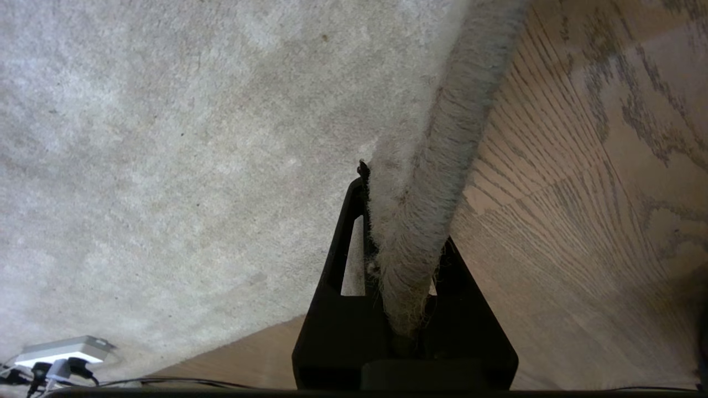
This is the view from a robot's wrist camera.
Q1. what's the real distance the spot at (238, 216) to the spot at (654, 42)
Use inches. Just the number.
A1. 15.0

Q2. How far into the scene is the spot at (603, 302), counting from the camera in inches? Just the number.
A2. 19.6

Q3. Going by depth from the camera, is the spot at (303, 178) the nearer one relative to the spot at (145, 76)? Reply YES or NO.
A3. NO

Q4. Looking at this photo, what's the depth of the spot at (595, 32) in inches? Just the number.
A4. 9.5

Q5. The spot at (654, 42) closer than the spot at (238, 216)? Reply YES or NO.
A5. YES

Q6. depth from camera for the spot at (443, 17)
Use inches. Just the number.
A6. 9.4

